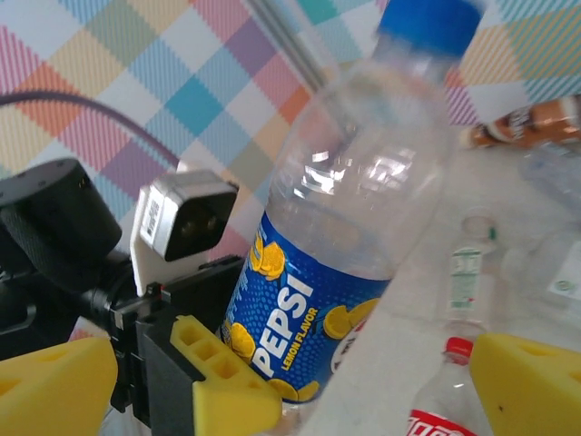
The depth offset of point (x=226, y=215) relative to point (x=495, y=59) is -28.2 centimeters.
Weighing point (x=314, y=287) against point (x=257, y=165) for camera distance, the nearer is point (x=314, y=287).
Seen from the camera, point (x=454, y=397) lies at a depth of 36.4 centimeters.
